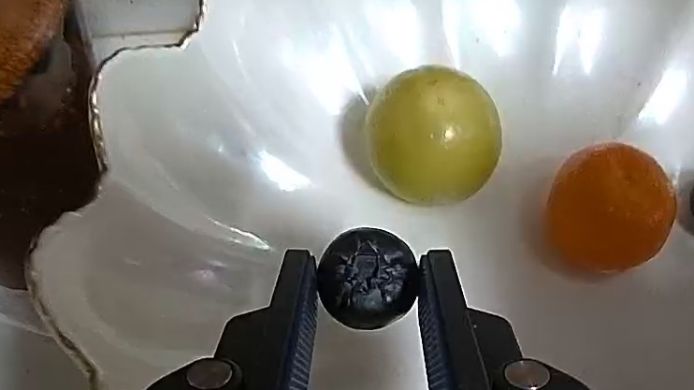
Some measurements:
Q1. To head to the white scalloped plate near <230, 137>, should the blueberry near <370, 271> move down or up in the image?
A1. up

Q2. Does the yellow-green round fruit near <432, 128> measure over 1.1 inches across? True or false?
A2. true

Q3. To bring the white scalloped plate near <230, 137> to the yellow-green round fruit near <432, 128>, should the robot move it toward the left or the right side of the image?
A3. right

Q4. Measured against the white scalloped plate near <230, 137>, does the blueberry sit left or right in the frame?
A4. right

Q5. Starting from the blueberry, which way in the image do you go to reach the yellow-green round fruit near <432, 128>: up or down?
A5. up

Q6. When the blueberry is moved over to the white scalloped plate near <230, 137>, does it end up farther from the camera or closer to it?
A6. farther

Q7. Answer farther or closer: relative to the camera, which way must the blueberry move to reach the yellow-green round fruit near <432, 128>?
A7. farther

